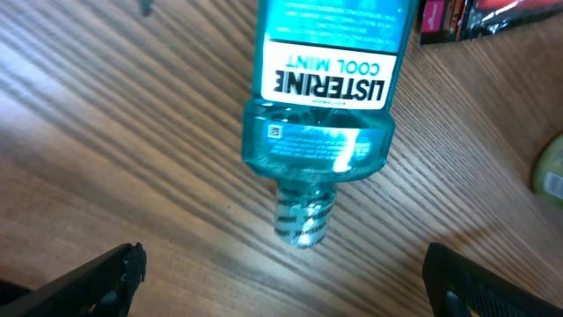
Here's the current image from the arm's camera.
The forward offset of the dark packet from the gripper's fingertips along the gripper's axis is 4 inches.
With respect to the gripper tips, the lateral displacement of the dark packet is 4 inches right.
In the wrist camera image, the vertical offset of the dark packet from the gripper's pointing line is 3 inches up.
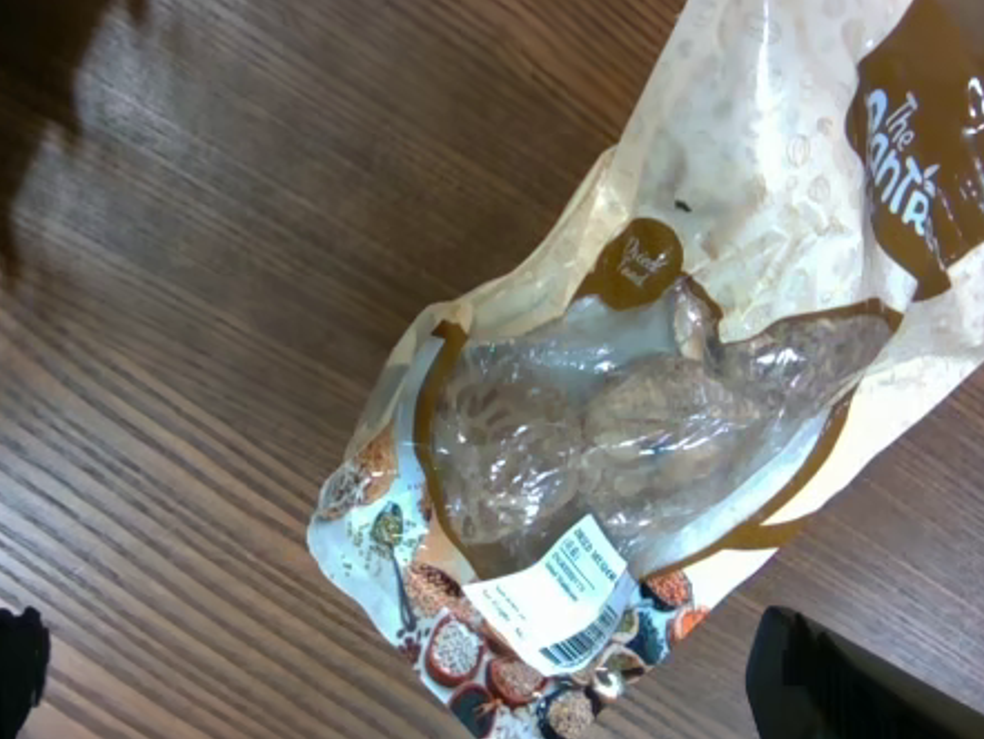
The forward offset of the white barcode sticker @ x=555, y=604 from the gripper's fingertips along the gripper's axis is 3 inches.
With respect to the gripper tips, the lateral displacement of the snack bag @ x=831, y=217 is 4 inches right.
